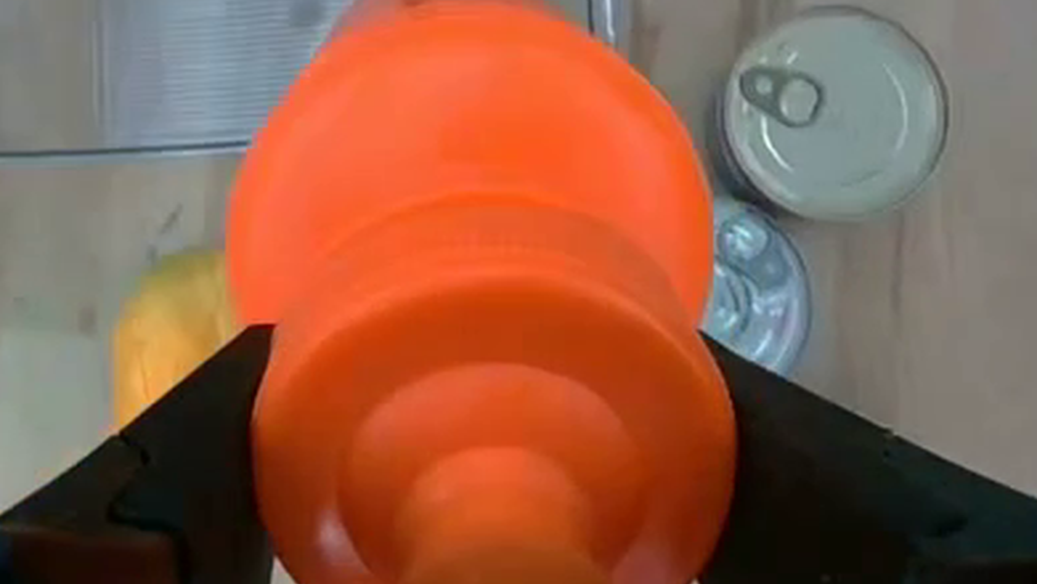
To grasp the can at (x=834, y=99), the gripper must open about 9 cm.
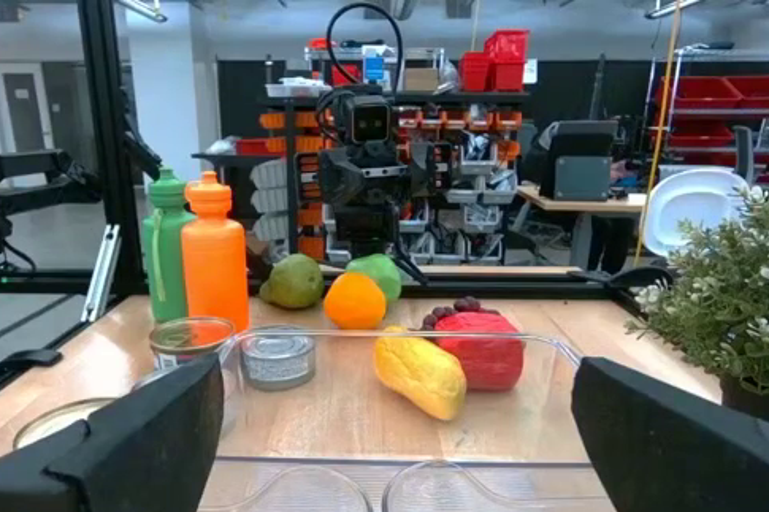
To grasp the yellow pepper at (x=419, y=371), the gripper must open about 5 cm.
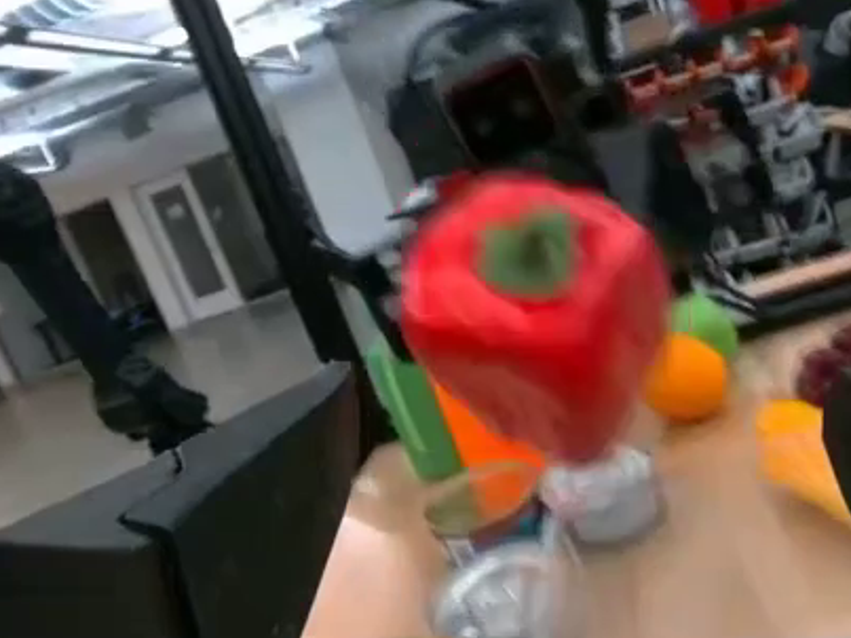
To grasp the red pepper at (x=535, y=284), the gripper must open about 8 cm.
